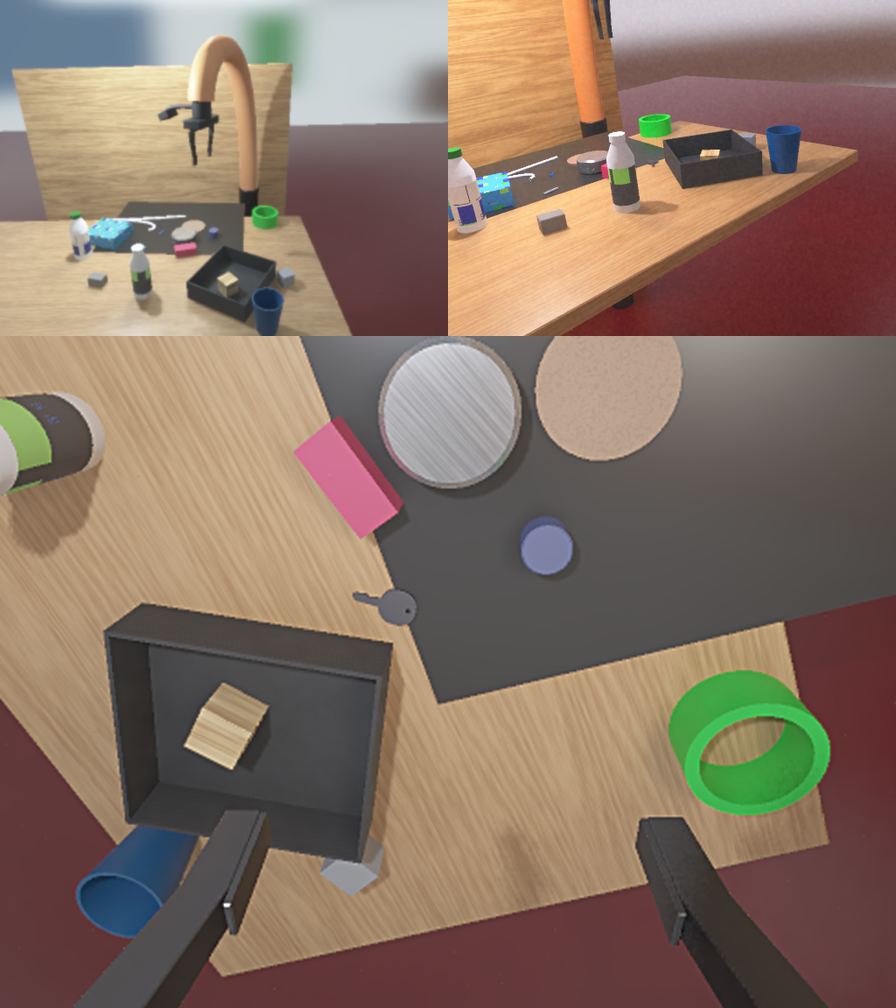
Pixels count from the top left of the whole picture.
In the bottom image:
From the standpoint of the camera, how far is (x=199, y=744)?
0.48m

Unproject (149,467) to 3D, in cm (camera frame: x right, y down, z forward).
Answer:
(-20.8, -14.3, 42.1)

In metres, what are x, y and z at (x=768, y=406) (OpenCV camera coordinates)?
(0.194, -0.162, 0.380)

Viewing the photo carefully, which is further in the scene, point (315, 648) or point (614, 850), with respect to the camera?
point (614, 850)

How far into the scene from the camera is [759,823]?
1.734 feet

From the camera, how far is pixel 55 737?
1.765 feet

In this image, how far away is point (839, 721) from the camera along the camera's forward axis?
1.30 meters

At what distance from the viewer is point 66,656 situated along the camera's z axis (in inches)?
19.61

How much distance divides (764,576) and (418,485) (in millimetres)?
244

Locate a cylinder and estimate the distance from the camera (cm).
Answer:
(545, 545), 40.2 cm

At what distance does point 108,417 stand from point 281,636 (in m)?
0.19

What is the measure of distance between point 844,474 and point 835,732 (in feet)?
3.58

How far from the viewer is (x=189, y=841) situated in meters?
0.56

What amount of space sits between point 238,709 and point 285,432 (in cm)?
21.1

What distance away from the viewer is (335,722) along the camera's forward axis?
0.51 m

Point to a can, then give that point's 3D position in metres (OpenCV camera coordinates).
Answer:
(451, 412), at (0.001, -0.153, 0.360)

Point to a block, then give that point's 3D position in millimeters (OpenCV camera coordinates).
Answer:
(350, 478), at (-63, -123, 387)

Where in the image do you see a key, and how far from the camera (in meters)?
[392,605], 0.453 meters

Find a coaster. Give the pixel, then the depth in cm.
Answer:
(609, 382), 37.5 cm

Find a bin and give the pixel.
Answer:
(285, 749)

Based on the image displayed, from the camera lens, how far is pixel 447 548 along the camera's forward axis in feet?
1.42
